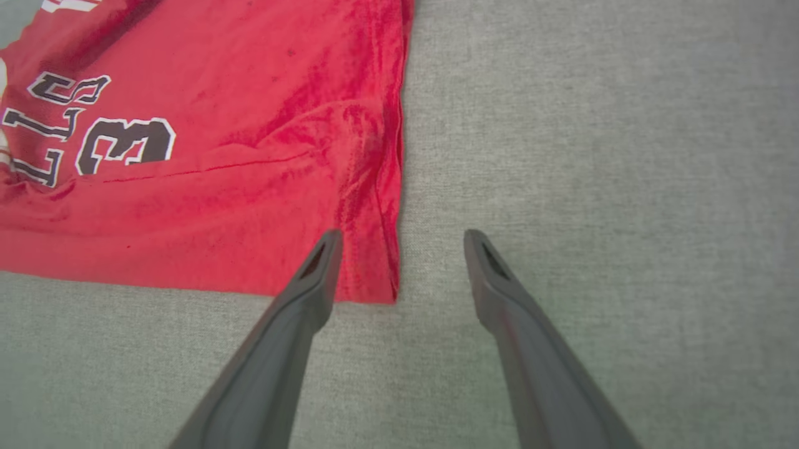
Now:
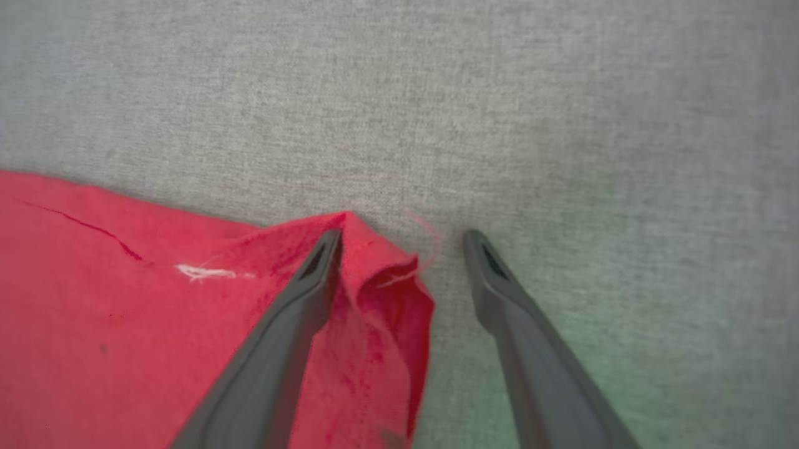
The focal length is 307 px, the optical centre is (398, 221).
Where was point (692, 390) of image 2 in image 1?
[582, 63]
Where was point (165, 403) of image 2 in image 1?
[261, 144]
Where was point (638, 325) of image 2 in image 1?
[543, 39]
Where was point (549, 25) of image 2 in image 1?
out of view
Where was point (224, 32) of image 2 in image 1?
out of view
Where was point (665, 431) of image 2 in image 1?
[573, 86]
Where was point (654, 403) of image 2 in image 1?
[562, 73]
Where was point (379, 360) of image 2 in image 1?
[400, 84]
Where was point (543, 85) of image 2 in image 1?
out of view
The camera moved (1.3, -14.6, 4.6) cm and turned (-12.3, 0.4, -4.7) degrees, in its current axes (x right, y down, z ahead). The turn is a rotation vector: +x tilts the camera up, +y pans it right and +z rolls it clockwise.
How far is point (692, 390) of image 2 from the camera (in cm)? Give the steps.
Match in image 1: (582, 63)
Lens distortion: too large to triangulate
Estimated depth: about 8.1 cm
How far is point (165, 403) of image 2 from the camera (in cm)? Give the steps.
Match in image 1: (261, 144)
Lens distortion: too large to triangulate
Estimated depth: about 10.4 cm
